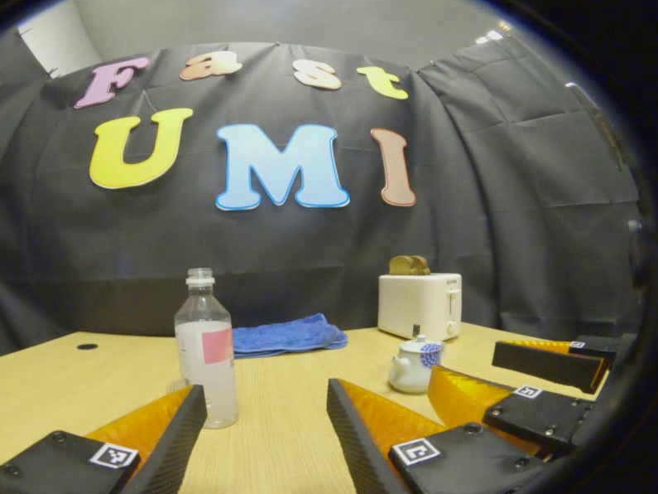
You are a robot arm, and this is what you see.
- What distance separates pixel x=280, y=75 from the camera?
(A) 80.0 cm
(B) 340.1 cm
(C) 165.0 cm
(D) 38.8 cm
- (A) 80.0 cm
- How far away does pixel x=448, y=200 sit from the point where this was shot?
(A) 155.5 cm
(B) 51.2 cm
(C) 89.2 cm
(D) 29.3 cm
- (C) 89.2 cm
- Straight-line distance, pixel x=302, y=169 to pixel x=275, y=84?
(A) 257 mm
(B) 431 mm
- (B) 431 mm
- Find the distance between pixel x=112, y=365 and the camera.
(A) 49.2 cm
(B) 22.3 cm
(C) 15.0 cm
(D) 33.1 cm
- (D) 33.1 cm
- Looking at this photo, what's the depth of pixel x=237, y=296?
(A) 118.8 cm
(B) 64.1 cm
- (B) 64.1 cm
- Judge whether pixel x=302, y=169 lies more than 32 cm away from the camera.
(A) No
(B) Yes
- (B) Yes
